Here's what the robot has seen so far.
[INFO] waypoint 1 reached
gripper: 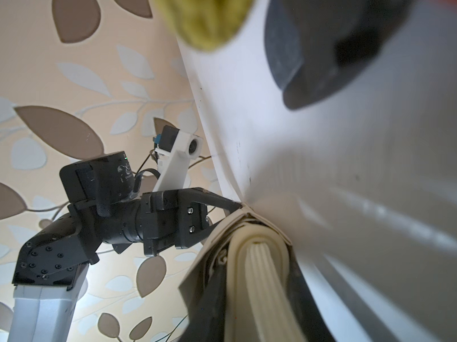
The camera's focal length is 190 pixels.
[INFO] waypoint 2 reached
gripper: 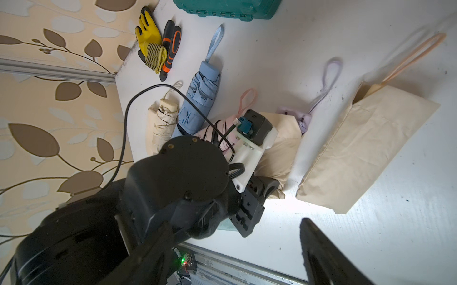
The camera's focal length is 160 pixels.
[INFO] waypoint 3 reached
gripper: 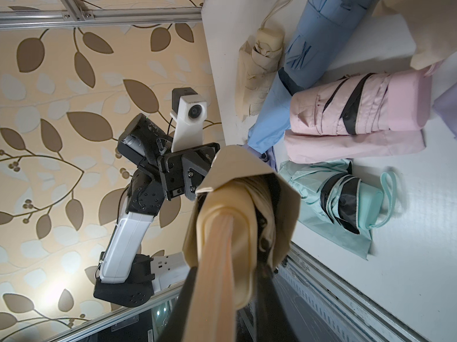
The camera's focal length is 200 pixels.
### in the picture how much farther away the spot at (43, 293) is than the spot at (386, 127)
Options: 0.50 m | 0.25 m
0.50 m

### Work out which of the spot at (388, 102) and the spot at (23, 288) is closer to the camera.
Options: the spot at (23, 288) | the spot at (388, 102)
the spot at (388, 102)

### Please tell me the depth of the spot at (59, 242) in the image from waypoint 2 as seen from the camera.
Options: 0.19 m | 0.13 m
0.13 m

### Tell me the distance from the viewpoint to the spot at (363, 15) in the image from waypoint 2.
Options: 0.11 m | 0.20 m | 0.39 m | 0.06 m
0.20 m

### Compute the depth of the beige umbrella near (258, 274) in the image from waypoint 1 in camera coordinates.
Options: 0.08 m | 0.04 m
0.08 m

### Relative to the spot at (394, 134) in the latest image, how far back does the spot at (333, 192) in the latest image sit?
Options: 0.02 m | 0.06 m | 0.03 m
0.06 m

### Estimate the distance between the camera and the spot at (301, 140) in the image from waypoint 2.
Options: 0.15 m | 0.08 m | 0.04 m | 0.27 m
0.27 m

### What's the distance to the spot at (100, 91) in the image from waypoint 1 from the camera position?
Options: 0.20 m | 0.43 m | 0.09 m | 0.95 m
0.43 m

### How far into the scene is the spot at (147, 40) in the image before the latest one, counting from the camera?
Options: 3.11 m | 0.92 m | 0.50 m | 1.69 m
0.50 m

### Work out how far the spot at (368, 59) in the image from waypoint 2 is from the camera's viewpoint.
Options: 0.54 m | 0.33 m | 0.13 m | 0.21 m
0.21 m

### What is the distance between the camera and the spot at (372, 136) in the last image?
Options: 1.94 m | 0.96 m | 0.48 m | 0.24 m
0.24 m

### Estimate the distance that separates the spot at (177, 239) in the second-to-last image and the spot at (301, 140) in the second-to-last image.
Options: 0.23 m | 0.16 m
0.23 m

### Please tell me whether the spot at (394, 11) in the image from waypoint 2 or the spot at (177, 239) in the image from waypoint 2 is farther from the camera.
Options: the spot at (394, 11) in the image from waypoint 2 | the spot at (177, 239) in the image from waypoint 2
the spot at (394, 11) in the image from waypoint 2

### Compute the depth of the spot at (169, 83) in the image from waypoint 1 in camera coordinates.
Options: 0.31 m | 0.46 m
0.46 m

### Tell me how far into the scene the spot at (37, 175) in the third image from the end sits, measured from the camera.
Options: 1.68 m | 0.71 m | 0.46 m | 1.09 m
0.46 m

